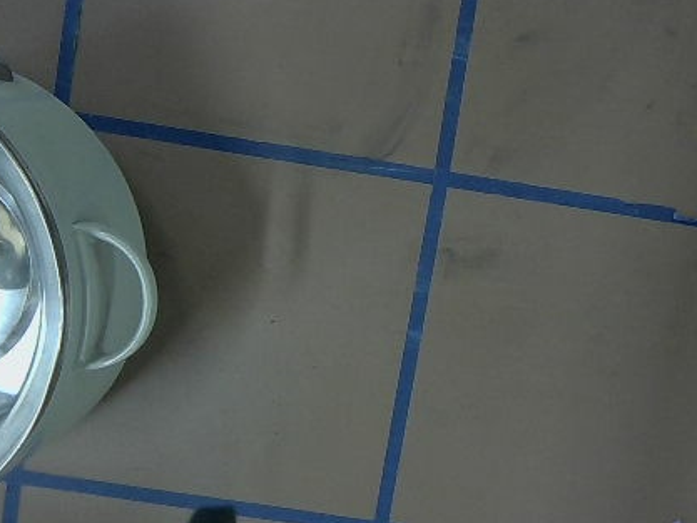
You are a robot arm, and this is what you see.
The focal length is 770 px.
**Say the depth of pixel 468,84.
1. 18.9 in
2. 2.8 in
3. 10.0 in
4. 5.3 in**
1

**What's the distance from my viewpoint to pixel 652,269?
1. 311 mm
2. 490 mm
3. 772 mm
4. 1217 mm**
2

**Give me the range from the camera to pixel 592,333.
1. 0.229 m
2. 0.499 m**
2

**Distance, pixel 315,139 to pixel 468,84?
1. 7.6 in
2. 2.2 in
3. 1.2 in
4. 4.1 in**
4

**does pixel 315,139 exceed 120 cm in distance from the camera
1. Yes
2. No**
2

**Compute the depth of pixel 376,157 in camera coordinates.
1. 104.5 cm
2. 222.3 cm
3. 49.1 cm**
3

